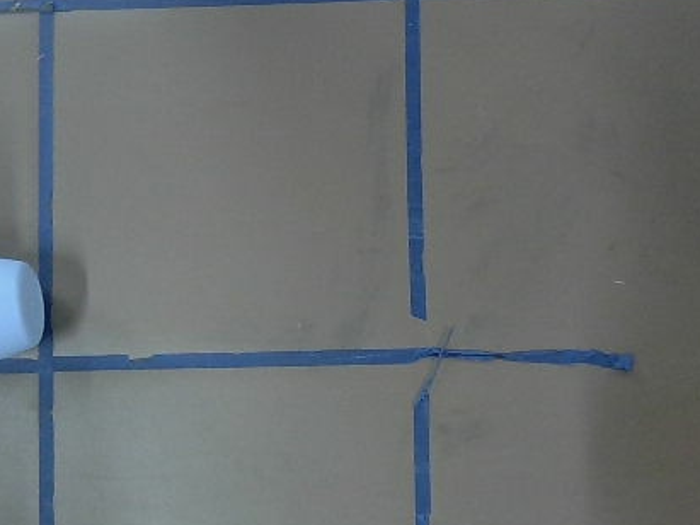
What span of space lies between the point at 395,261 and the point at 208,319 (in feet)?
0.419

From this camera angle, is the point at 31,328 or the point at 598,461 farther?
the point at 598,461

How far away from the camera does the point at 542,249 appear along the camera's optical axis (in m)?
0.517

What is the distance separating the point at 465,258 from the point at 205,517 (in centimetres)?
23.8

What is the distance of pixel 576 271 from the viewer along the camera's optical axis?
51.7 centimetres

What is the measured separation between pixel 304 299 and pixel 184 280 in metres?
0.079

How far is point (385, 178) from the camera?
52.0cm

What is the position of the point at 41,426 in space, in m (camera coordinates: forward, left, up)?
(0.505, 0.202, -0.107)

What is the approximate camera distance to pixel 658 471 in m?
0.507

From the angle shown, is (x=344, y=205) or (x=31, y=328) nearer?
(x=31, y=328)

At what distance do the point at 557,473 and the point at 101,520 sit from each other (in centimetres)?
29.6

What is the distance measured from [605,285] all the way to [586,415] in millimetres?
84

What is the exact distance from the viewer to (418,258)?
516 mm

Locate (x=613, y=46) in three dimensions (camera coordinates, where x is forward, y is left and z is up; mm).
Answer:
(528, -171, 140)

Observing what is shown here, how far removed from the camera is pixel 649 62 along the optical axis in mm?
528

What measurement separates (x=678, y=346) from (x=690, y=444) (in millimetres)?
62

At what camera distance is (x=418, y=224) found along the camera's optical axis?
51.8 centimetres

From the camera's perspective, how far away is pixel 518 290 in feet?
1.690

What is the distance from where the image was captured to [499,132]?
523mm

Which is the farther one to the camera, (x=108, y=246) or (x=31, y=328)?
(x=108, y=246)

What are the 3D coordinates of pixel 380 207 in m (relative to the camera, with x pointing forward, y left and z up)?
(0.518, -0.020, 0.036)
